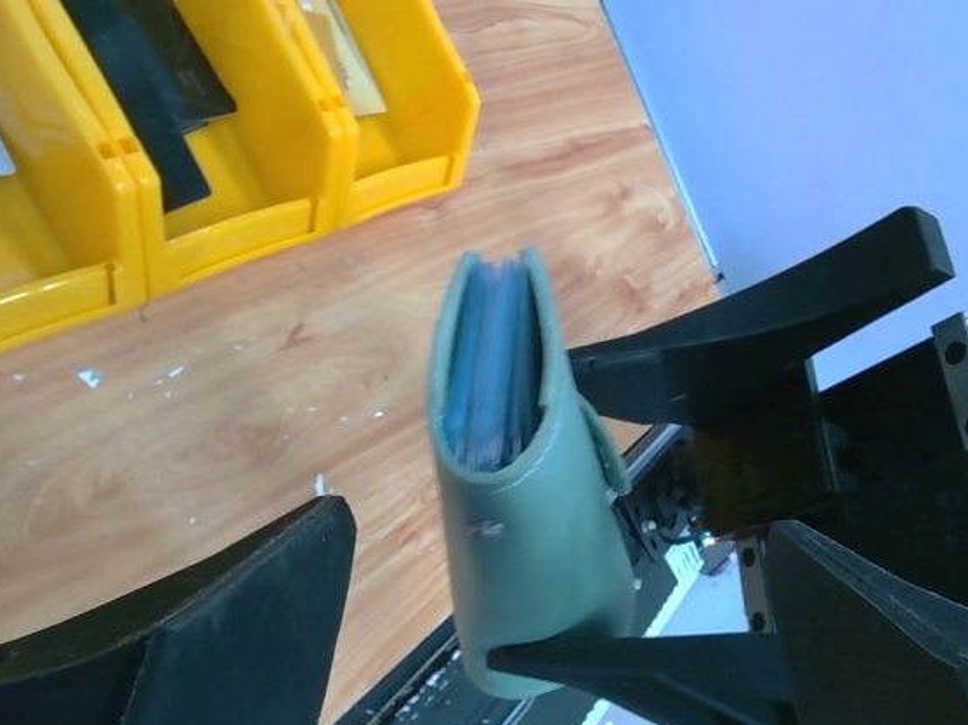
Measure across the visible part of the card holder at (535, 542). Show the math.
True size ≈ 8.6 cm
Edge pixels: (503, 265), (553, 634)
Apparent size = √((553 − 503)² + (634 − 265)²) = 372 px
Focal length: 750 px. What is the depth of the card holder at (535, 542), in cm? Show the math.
Depth = focal length × true size ÷ apparent size = 750 × 8.6 ÷ 372 = 17.3 cm
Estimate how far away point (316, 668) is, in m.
0.13
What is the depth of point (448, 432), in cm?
15.2
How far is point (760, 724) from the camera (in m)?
0.19
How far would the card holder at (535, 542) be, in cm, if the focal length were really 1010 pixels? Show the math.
Depth = focal length × true size ÷ apparent size = 1010 × 8.6 ÷ 372 = 23.3 cm
